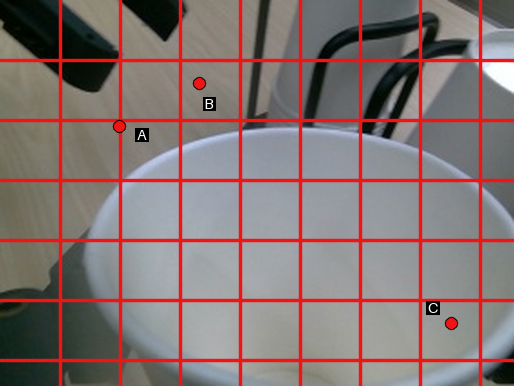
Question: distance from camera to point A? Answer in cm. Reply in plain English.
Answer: In camera coordinates, point A has a depth of 30.2 centimetres.

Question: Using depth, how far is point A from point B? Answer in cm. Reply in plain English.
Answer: distance from point A to point B is roughly 8.5 centimetres

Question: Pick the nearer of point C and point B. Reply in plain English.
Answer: Comparing point C with point B, the nearer to the camera is point C.

